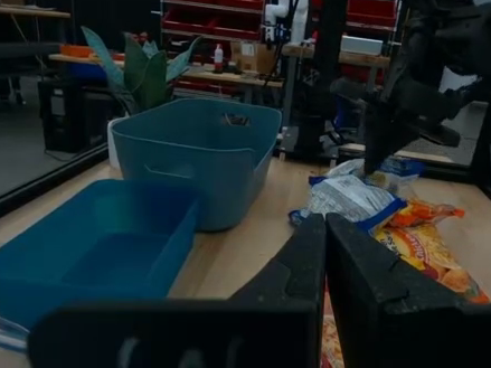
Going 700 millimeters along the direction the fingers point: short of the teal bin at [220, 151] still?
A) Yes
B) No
B
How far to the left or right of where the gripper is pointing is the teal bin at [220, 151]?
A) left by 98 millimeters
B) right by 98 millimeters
A
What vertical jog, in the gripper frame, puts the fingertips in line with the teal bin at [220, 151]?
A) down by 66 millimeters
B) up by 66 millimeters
A
